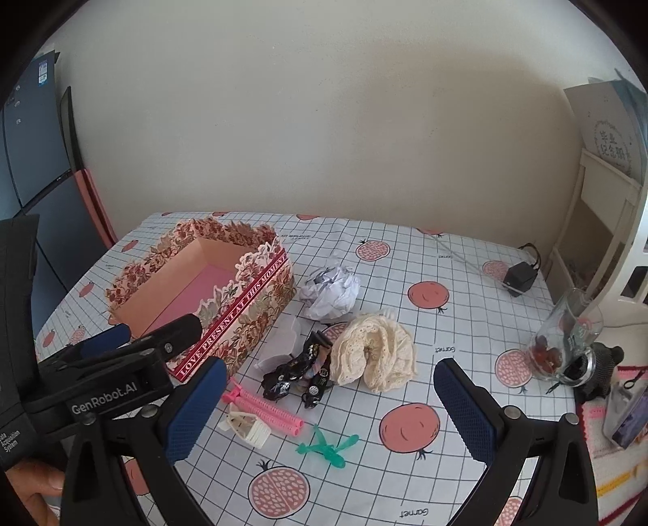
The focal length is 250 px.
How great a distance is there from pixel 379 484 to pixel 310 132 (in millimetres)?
655

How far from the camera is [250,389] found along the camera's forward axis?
287mm

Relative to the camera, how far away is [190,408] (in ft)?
0.232

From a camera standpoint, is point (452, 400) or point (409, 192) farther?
point (409, 192)

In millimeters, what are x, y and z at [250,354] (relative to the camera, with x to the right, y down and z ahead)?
(-108, 96, 325)

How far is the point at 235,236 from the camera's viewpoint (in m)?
0.379

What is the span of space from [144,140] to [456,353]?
3.797 ft

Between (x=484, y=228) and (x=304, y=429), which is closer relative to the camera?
(x=304, y=429)

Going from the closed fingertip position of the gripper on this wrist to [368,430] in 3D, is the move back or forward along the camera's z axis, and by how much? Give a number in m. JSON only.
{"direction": "forward", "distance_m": 0.112}

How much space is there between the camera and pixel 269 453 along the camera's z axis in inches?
8.93

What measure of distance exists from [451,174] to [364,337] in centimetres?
43.1

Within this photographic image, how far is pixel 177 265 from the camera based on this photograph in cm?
40.6

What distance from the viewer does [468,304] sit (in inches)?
14.05

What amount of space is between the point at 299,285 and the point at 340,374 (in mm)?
207

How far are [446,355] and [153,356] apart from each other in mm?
323

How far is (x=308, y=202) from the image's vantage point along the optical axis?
2.104ft

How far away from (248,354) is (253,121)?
56.2cm

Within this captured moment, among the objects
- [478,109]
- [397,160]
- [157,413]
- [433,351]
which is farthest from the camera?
[397,160]

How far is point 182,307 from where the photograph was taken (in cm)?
39.8

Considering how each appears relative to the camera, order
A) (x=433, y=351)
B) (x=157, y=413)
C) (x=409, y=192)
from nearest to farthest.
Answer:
(x=157, y=413), (x=433, y=351), (x=409, y=192)

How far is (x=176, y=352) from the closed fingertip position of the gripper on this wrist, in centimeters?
8.6

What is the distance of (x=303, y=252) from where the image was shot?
1.592 ft

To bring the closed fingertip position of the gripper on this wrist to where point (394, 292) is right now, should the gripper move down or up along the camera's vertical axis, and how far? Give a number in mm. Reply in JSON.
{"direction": "up", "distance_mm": 26}

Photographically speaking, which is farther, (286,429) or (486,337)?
(486,337)

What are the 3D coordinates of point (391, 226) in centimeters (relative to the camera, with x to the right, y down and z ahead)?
(13.8, -13.0, 52.6)

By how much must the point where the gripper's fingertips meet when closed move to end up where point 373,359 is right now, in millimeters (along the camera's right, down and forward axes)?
(48, 43, 131)

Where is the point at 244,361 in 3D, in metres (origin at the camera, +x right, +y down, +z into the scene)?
(-0.113, 0.102, 0.312)
